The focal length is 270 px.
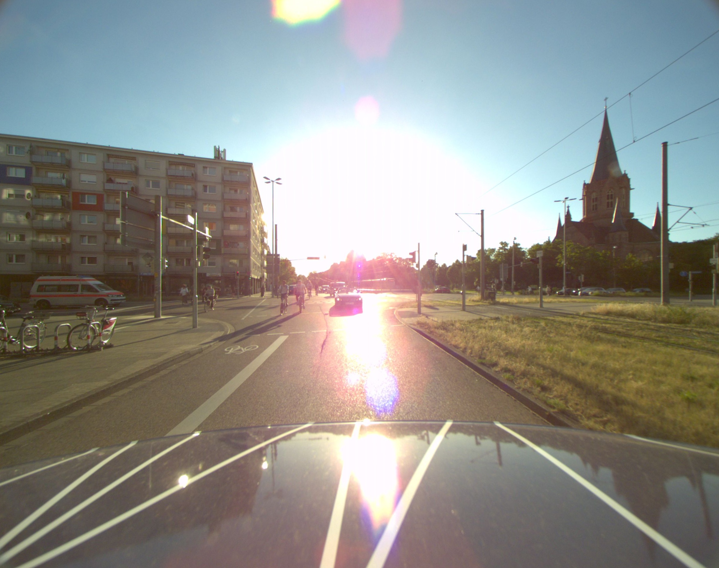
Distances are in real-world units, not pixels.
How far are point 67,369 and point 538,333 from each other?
11628 millimetres

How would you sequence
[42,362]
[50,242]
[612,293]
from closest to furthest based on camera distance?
[42,362] → [50,242] → [612,293]

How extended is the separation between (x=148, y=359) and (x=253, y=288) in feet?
143

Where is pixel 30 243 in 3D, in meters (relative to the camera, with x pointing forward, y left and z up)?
(35.20, 43.02, 5.29)

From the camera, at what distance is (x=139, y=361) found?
19.3 ft

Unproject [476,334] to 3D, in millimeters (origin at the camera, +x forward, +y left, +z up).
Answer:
(7959, -3467, -1485)

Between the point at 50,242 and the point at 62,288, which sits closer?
the point at 62,288

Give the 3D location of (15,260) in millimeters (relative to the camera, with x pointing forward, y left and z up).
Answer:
(35190, 45075, 3120)

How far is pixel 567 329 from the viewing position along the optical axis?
30.5ft

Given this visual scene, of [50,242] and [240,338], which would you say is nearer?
[240,338]

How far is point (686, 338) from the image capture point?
7.58 metres

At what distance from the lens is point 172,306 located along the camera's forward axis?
71.0 ft

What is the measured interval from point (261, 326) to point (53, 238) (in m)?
45.6

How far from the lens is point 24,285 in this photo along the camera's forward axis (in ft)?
117

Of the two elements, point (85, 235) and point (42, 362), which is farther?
point (85, 235)

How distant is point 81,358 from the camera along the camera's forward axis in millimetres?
6297

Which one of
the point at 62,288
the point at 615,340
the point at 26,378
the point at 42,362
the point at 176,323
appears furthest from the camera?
the point at 62,288

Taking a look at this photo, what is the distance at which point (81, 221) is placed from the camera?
36775 mm

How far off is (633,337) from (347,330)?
8.56 m

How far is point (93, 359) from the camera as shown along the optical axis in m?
6.27

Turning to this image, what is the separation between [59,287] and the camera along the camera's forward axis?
19728mm

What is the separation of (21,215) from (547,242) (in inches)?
4231

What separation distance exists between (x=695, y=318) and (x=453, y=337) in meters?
9.24
